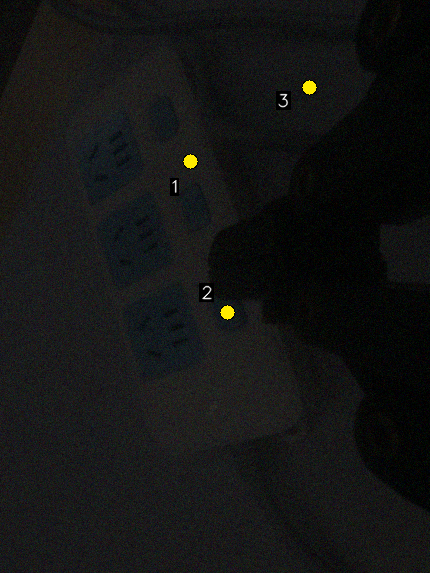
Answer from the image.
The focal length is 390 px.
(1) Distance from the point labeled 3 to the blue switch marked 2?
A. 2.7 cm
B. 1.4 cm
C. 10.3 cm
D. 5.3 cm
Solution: C
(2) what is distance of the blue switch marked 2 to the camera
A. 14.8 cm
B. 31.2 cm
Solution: A
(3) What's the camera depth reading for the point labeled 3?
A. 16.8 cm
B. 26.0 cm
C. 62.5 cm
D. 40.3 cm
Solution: A
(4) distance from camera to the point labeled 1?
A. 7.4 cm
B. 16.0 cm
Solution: B
